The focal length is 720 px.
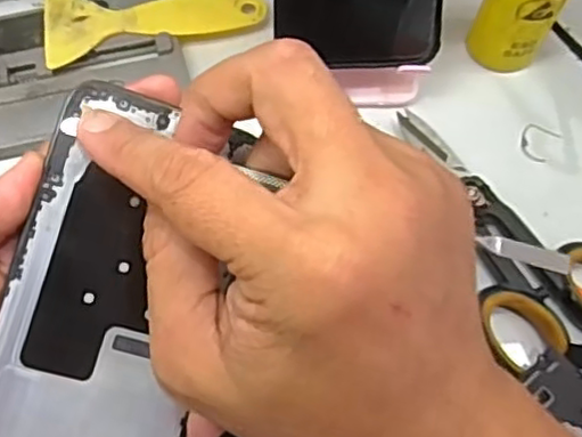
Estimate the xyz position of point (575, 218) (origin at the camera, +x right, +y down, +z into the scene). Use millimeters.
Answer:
(133, -2, 380)

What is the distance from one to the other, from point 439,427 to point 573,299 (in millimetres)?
164

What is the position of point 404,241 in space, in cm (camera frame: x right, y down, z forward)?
(2.6, 0.5, 18.7)

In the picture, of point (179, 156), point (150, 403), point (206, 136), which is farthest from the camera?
point (150, 403)

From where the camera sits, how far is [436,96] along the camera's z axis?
39.9 centimetres

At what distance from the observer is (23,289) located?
8.88 inches

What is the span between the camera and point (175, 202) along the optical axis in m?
0.192

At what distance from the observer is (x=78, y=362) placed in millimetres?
235

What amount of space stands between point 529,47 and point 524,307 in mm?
135

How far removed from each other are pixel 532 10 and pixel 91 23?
0.226 m

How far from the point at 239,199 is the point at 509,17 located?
24.1 cm

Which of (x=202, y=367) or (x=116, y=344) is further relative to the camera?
(x=116, y=344)

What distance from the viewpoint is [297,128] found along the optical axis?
0.195 meters

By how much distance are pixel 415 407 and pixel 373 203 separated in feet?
0.182

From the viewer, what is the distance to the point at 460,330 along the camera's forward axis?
0.218 meters

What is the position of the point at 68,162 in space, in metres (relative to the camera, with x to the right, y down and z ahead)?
(-0.073, -0.018, 0.229)

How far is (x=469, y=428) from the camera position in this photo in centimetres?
21.3

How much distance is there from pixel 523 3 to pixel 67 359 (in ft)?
0.880

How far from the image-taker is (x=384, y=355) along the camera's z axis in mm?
192

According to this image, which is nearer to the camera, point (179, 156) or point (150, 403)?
point (179, 156)

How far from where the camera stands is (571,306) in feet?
1.151

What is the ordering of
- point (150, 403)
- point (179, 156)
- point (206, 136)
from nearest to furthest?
point (179, 156)
point (206, 136)
point (150, 403)
